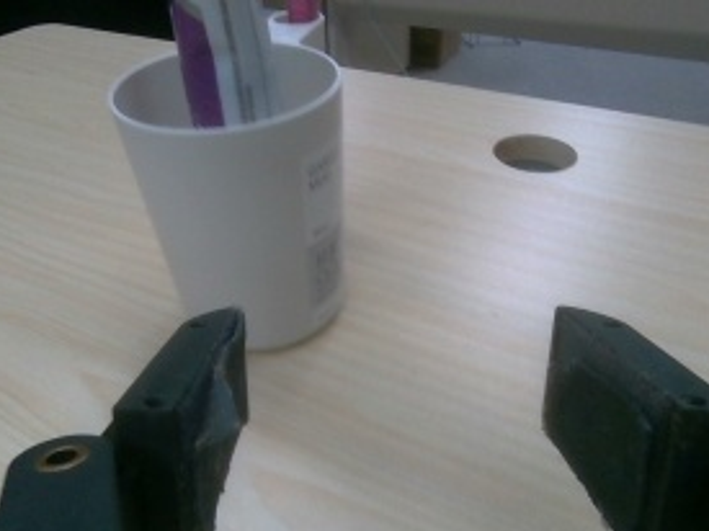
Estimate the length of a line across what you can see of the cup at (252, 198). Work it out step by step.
Physical size ≈ 6.5 cm
Endpoints: (148, 209), (341, 190)
Size in pixels = √((341 − 148)² + (209 − 190)²) = 194 px
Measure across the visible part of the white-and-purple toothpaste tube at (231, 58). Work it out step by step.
Physical size ≈ 2.6 cm
Endpoints: (182, 66), (269, 52)
Size in pixels = √((269 − 182)² + (66 − 52)²) = 88 px
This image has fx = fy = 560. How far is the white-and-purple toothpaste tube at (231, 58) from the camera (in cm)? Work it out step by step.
Depth = focal length × physical size / size in pixels = 560 × 2.6 / 88 = 16.5 cm
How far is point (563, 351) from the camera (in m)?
0.095
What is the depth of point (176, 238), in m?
0.192
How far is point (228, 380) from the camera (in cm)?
8.8
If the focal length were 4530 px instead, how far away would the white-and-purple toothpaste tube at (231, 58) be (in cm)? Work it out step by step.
Depth = focal length × physical size / size in pixels = 4530 × 2.6 / 88 = 133.8 cm
